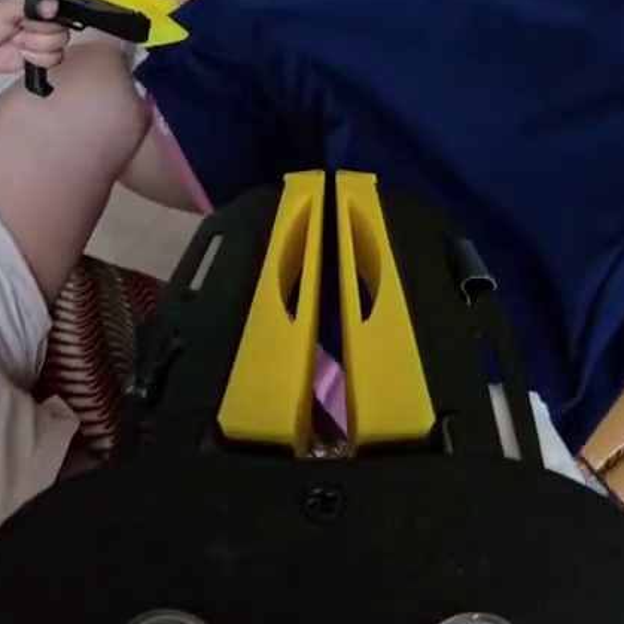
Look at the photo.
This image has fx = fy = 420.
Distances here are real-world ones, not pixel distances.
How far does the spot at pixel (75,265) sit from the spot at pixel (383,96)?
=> 372 mm.
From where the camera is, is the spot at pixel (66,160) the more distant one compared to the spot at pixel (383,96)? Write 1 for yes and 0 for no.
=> 1
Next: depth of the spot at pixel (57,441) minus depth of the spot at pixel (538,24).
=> 135 mm.
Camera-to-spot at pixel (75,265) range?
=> 415 mm.
